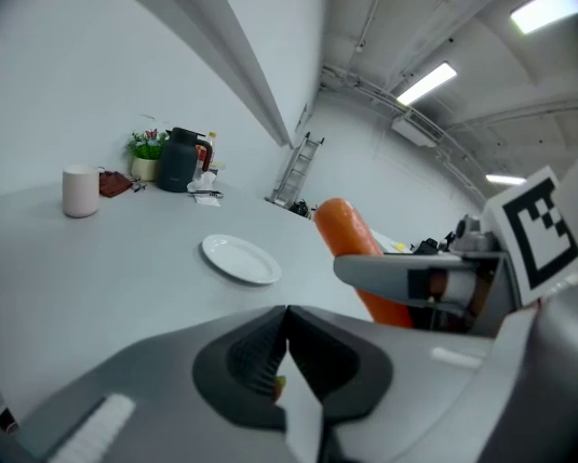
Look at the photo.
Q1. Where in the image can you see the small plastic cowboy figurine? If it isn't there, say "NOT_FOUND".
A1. NOT_FOUND

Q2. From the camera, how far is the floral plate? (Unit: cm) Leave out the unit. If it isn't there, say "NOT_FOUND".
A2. NOT_FOUND

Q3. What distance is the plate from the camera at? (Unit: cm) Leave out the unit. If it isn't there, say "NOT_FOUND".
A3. 31.7

